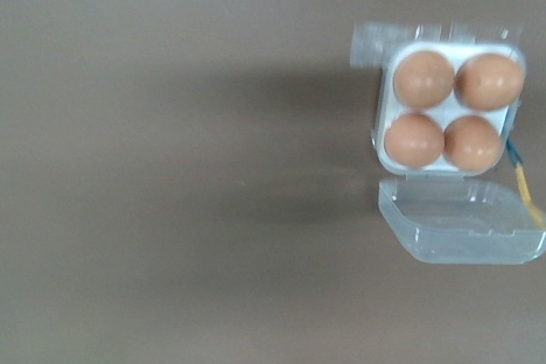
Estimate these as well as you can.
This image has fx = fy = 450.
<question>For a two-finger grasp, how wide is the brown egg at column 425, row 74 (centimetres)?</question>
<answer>About 4.2 cm.</answer>
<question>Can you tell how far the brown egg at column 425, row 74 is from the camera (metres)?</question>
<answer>Maybe 0.315 m.</answer>
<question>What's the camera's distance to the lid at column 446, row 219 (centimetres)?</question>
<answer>Approximately 32.6 cm.</answer>
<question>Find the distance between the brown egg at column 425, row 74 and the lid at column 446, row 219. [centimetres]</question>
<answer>~10.4 cm</answer>
